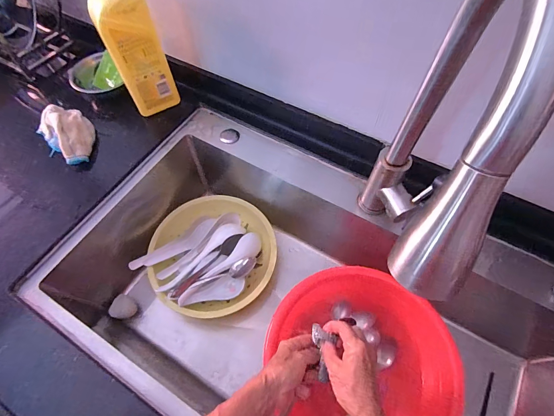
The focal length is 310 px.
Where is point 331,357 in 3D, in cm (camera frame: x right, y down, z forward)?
(7.3, 19.9, 42.0)

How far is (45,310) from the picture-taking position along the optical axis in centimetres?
44.6

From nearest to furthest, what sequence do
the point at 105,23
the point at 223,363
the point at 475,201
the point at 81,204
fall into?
the point at 475,201 < the point at 105,23 < the point at 81,204 < the point at 223,363

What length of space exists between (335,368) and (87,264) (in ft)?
1.660

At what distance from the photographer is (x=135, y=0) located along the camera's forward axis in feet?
1.555

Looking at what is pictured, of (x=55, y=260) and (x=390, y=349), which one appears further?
(x=390, y=349)

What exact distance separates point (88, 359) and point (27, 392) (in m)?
0.075

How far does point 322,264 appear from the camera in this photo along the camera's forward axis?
26.59 inches

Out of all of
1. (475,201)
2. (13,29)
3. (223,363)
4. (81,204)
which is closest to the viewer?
(475,201)

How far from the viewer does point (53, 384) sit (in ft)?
1.315

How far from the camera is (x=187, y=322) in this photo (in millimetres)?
617

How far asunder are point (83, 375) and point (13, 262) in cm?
21.9

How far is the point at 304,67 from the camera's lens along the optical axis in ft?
1.689

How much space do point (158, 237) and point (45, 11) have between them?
0.526 metres

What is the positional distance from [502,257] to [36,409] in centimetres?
67.5

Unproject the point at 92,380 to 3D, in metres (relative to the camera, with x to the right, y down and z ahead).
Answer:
(-0.237, 0.222, 0.404)

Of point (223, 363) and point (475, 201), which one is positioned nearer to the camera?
point (475, 201)

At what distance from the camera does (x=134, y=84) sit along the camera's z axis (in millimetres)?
559

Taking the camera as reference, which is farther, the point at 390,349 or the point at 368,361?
the point at 390,349

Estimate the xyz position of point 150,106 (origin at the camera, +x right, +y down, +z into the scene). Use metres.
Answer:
(-0.246, -0.198, 0.613)

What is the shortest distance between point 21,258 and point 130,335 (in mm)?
238

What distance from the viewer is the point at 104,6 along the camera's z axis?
46.0cm

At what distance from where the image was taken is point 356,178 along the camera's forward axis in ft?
1.830
